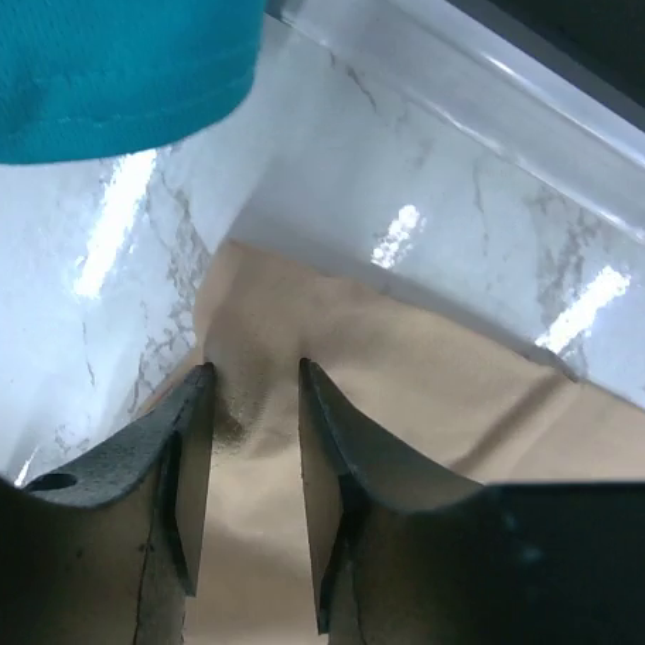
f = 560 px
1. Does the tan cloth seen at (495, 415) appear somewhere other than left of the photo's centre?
yes
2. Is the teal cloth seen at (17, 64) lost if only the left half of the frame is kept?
no
